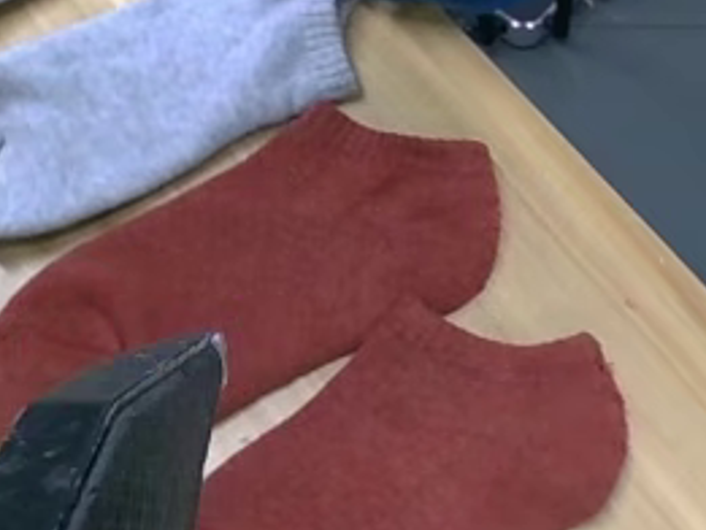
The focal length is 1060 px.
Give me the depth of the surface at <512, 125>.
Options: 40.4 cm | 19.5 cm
40.4 cm
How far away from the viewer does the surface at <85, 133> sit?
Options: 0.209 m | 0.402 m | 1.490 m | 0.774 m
0.402 m
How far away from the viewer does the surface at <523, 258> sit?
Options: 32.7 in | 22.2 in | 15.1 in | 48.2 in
15.1 in
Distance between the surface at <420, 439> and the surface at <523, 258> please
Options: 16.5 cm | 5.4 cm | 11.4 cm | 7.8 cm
7.8 cm
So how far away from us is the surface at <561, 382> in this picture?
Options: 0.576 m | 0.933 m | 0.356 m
0.356 m
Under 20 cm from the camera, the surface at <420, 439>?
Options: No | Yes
No
